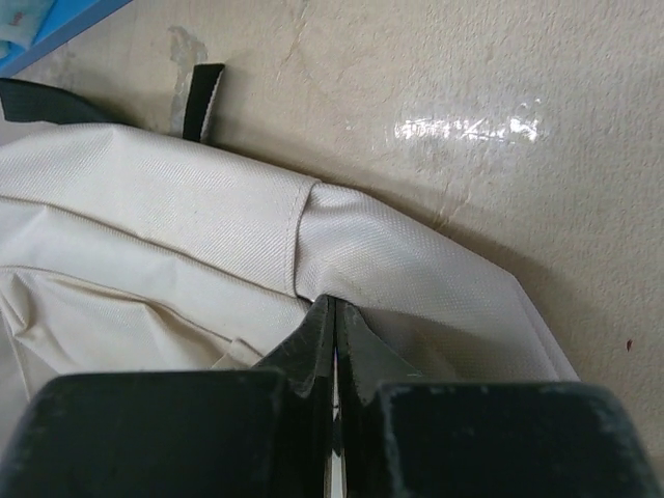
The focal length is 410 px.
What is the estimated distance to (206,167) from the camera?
0.520 ft

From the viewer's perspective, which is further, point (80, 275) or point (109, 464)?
point (80, 275)

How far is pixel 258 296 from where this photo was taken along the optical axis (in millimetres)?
157

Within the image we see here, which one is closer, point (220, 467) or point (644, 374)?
point (220, 467)

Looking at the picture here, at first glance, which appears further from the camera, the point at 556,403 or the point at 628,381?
the point at 628,381

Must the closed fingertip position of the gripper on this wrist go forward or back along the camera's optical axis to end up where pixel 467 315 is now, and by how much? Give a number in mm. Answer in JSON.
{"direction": "back", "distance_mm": 32}

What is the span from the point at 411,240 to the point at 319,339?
0.043 m

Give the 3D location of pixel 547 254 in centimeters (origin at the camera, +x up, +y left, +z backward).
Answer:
(0.0, -5.8, -11.5)

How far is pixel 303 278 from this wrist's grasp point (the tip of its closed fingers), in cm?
1.5

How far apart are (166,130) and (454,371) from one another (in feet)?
0.617

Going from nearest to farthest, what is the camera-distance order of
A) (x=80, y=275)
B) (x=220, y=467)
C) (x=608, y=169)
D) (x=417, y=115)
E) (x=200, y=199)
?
(x=220, y=467), (x=608, y=169), (x=417, y=115), (x=200, y=199), (x=80, y=275)

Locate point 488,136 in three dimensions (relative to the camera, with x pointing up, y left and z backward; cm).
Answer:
(3.5, -4.3, -11.8)

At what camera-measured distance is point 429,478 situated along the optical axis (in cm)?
2.9

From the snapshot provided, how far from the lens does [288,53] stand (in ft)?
0.515

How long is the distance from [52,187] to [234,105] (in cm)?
9.6

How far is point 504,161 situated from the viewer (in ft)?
0.383

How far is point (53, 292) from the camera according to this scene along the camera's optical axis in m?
0.215

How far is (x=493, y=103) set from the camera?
0.379ft

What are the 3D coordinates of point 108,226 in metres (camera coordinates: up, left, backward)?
(0.013, 0.106, -0.186)

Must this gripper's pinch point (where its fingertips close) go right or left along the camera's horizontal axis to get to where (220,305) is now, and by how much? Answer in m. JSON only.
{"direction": "left", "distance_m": 0.048}

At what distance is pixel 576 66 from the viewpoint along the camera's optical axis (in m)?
0.102

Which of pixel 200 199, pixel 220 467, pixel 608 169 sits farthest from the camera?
pixel 200 199

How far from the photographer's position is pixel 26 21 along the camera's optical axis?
9.86 inches

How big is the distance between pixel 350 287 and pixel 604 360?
0.076 metres

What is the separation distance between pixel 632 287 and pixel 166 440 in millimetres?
115

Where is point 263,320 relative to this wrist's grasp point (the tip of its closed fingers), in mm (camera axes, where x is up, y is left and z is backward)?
(-7, 29, -10)

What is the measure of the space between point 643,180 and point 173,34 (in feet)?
0.674
